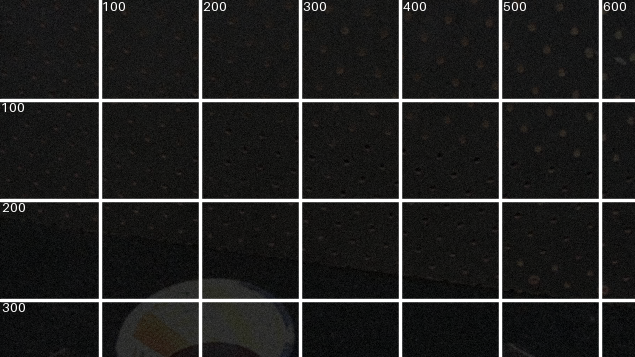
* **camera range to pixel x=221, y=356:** 27.6 cm
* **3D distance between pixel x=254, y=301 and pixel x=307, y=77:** 15.2 cm
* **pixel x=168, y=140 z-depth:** 34.8 cm
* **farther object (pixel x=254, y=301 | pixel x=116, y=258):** Pixel x=116, y=258
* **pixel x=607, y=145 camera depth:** 31.5 cm
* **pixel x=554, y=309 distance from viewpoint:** 34.7 cm
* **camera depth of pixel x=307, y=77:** 31.6 cm
